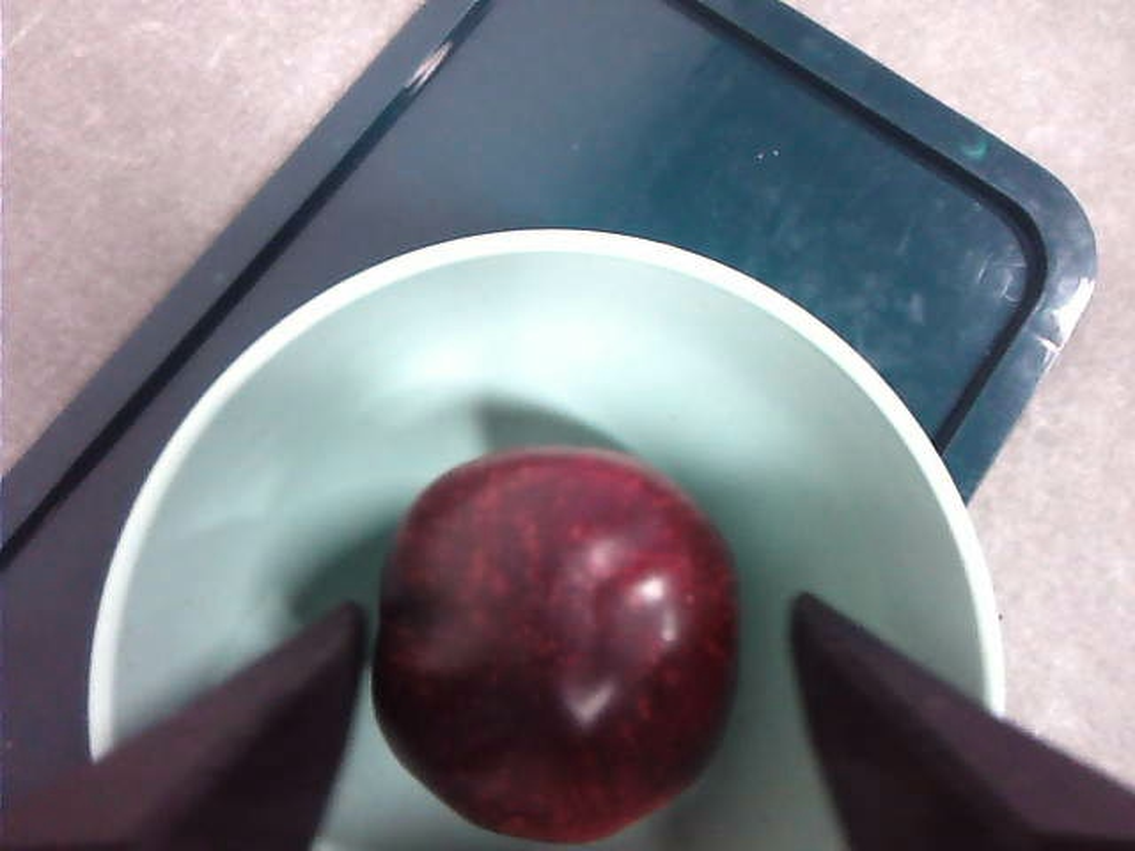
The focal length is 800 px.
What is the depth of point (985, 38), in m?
0.200
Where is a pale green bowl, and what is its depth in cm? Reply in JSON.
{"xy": [534, 357], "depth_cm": 15.0}
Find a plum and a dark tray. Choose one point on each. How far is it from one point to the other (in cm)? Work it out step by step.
Plum: at (559, 708), depth ≈ 10.3 cm
Dark tray: at (712, 142), depth ≈ 18.9 cm
Gap across the image ≈ 10.8 cm
Depth gap = 18.9 − 10.3 = 8.6 cm
Straight-line distance = √(gap across the image² + depth gap²) = √(10.8² + 8.6²) = 13.8 cm
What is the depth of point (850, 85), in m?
0.188
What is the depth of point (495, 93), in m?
0.190
